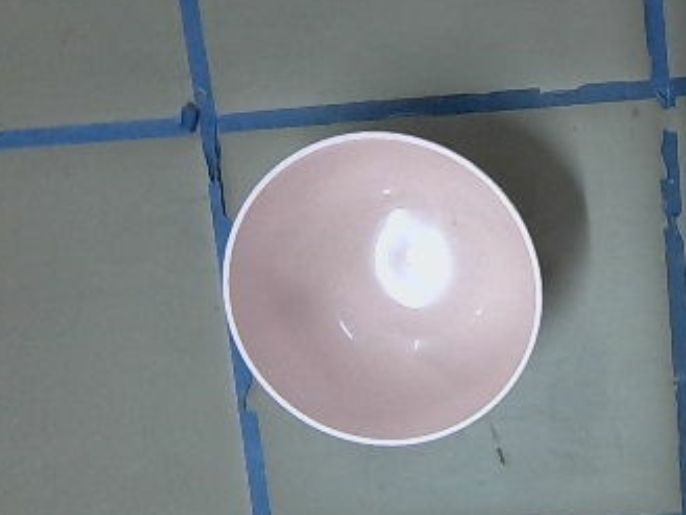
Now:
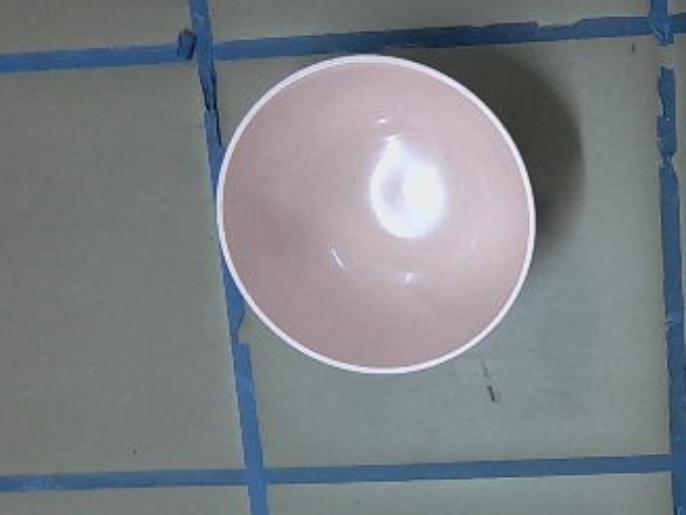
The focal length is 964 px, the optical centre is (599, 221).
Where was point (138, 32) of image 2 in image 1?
[142, 105]
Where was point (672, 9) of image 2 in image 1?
[673, 73]
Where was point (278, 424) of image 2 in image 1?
[288, 491]
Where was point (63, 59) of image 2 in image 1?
[67, 134]
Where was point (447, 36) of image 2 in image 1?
[449, 104]
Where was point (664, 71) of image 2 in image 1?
[667, 134]
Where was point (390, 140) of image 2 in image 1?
[395, 211]
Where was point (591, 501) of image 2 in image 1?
out of view
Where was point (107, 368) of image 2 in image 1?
[116, 438]
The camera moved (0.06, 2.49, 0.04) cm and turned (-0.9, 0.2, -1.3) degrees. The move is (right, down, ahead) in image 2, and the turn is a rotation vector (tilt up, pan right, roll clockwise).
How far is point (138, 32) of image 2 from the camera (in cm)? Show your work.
Same point in image 1: (142, 105)
Lens distortion: small
Without the rotation = (142, 105) rotated by (0.9, -0.2, 1.3) degrees = (140, 79)
Parallax in y = 79 − 32 = 47 px
Pixels from centre = 79 − 221 = -142 px
Depth = (focal length × move down − pixels from centre × move ahead) / parallax = (964 × 2.49 − (-142) × 0.04) / 47 = (2400.36 − (-5.68)) / 47 = 2406.04 / 47 = 51.2 cm
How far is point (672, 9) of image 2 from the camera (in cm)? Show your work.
Same point in image 1: (673, 73)
Lens distortion: small
Without the rotation = (673, 73) rotated by (0.9, -0.2, 1.3) degrees = (673, 59)
Parallax in y = 59 − 9 = 50 px
Pixels from centre = 59 − 221 = -162 px
Depth = (focal length × move down − pixels from centre × move ahead) / parallax = (964 × 2.49 − (-162) × 0.04) / 50 = (2400.36 − (-6.48)) / 50 = 2406.84 / 50 = 48.1 cm
